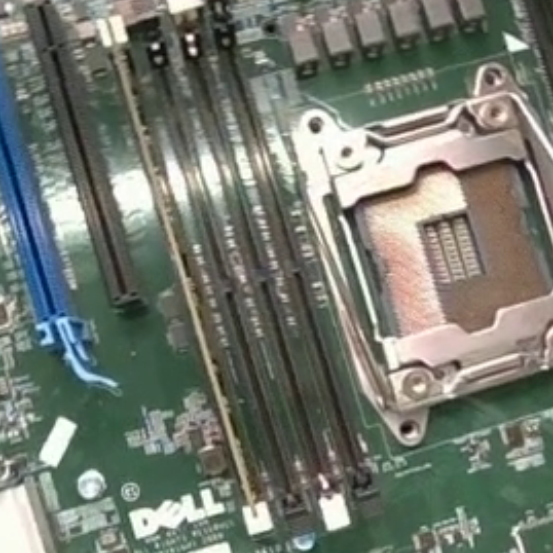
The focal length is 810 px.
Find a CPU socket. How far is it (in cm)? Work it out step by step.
Pixel: (438, 206)
Edge pixels: (419, 113), (492, 385)
Apparent size = sqrt((492 - 419)**2 + (385 - 113)**2) = 282 px
Actual size ~ 8.3 cm
Depth = focal length * actual size / apparent size = 810 * 8.3 / 282 = 23.8 cm
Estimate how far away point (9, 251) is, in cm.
23.4
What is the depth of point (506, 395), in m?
0.243
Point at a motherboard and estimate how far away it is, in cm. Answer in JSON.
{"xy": [274, 262], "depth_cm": 23.8}
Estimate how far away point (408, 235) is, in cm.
23.9
